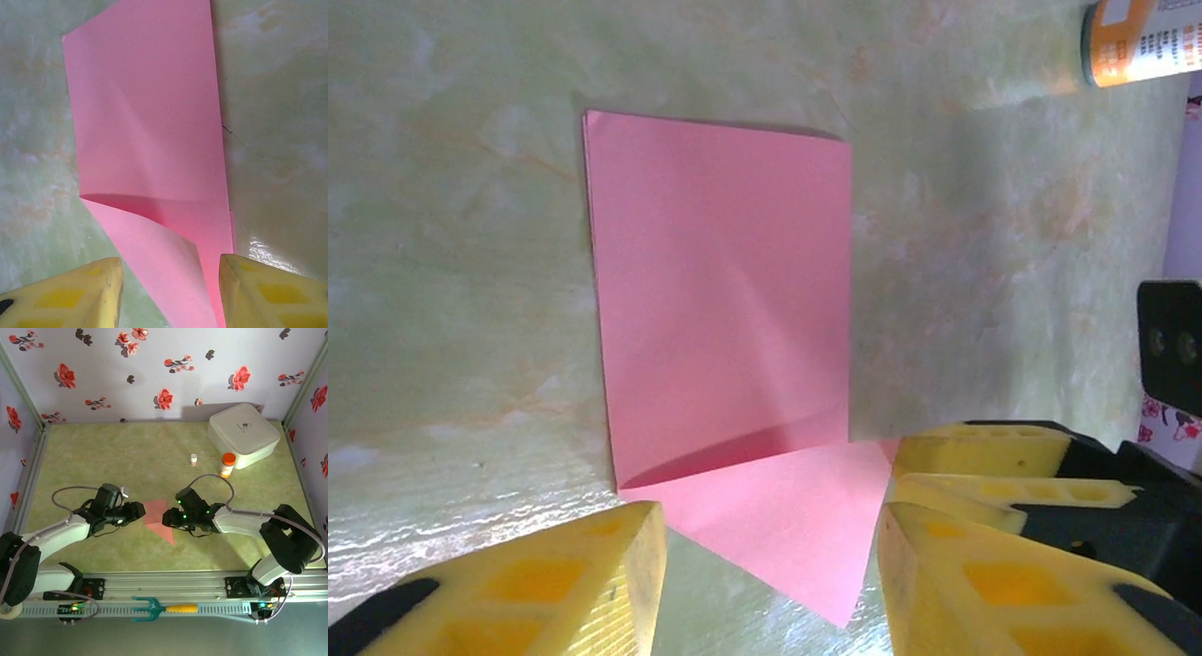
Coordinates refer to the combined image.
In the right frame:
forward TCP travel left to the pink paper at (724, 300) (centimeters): 8
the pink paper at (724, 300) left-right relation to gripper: left
